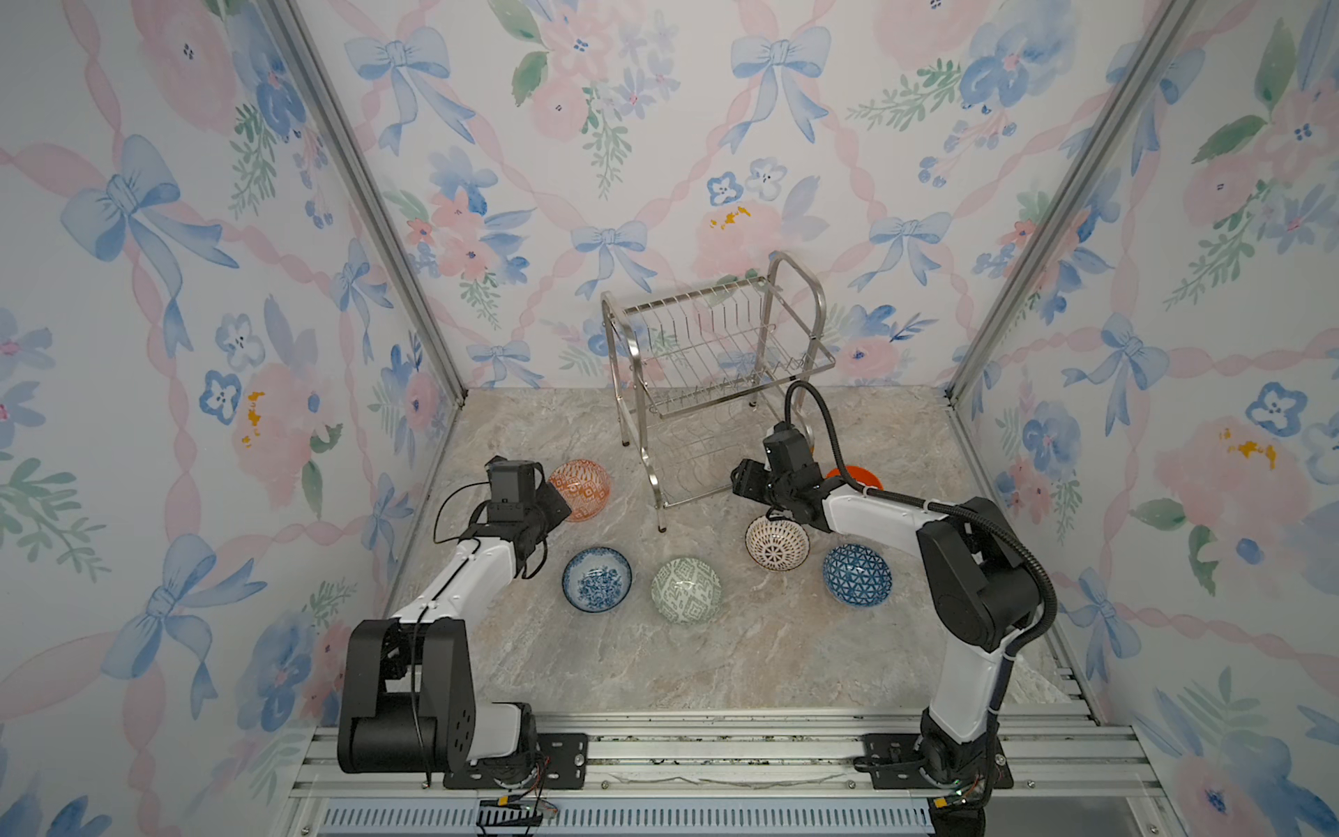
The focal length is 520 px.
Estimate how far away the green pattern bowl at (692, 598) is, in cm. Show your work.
Endpoints: (667, 623), (716, 574)
Physical span ≈ 11.5 cm
Span in pixels = √((716 - 667)² + (623 - 574)²) = 69 px
Distance from the camera = focal length · physical span / span in pixels = 520 · 11.5 / 69 = 86.7 cm
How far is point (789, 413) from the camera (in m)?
0.870
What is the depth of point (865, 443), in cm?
113.1
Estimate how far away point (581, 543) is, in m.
0.985
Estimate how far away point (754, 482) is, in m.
0.887
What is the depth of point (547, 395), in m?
1.221
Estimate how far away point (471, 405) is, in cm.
121.3
